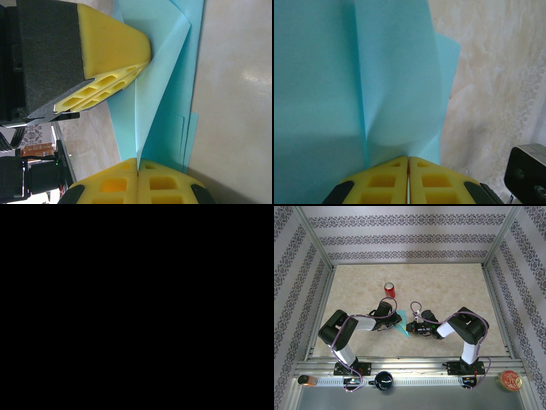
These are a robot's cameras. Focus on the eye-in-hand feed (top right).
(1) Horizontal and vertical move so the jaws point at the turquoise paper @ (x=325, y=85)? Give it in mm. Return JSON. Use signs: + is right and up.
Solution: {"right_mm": -28, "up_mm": 53}
